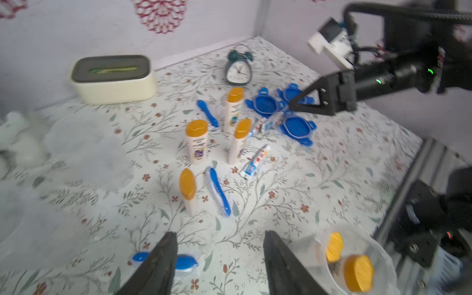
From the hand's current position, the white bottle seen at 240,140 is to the right.
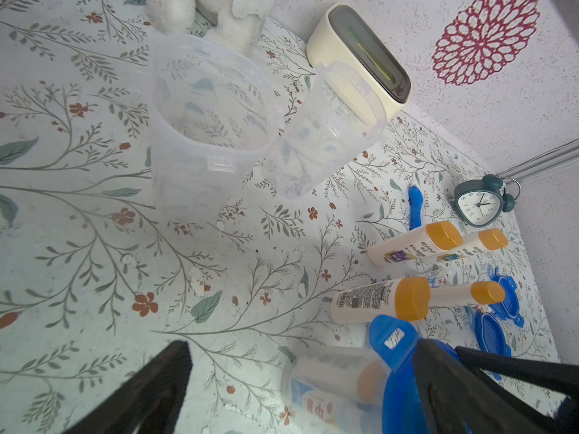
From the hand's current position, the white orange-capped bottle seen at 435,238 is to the right.
